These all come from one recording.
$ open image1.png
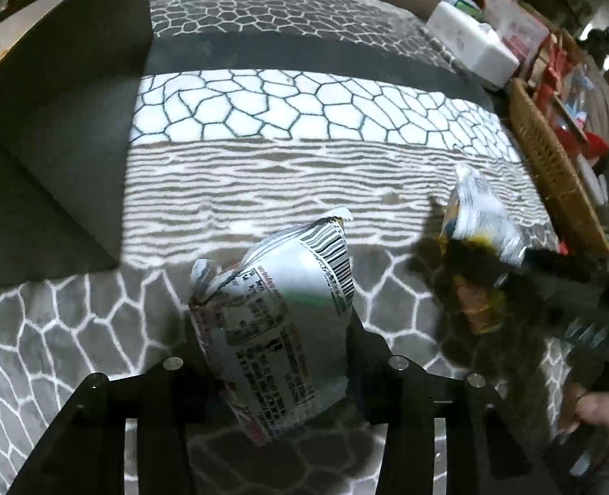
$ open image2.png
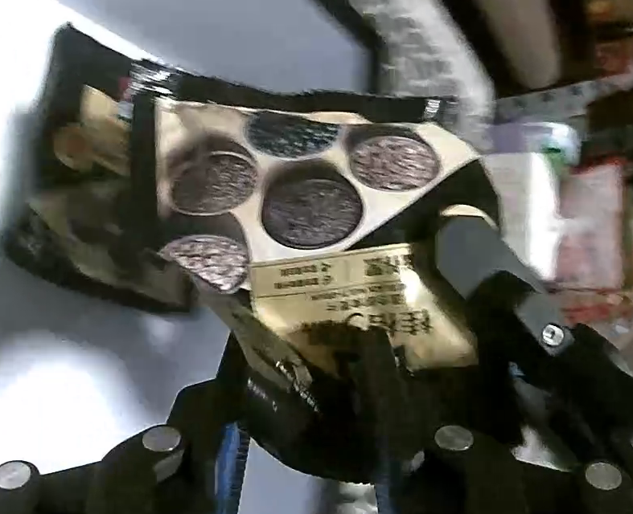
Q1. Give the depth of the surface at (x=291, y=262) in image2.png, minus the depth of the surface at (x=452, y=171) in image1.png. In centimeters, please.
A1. -9.1cm.

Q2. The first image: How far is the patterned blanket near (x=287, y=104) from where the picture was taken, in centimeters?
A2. Approximately 20.0cm.

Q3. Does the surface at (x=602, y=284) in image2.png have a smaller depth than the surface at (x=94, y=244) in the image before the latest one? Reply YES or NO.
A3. NO.

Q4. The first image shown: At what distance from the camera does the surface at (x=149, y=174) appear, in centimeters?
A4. Approximately 15.1cm.

